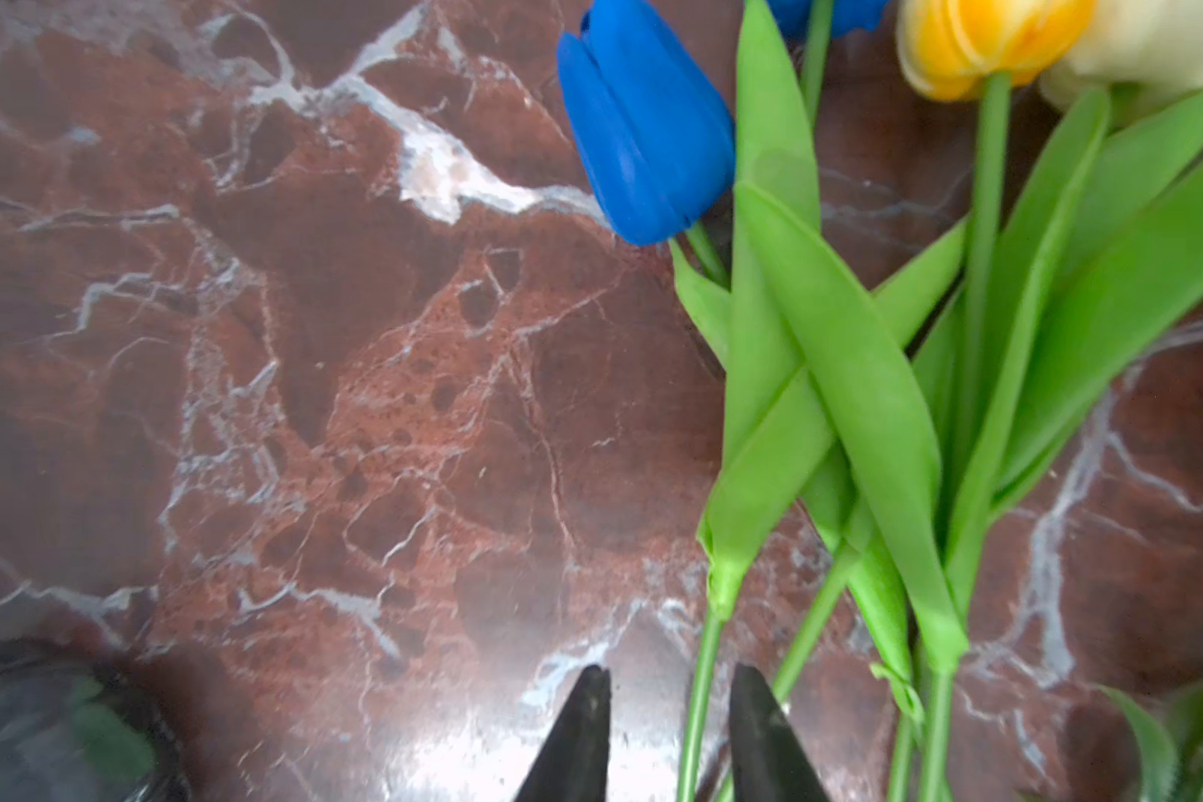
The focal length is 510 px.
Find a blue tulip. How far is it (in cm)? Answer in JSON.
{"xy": [650, 117], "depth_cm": 10.3}
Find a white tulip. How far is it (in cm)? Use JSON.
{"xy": [1189, 5], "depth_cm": 9.2}
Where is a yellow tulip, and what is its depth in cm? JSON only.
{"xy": [999, 8], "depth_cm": 8.9}
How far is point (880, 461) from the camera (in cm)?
9.8
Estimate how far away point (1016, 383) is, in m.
0.10
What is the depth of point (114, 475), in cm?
15.3
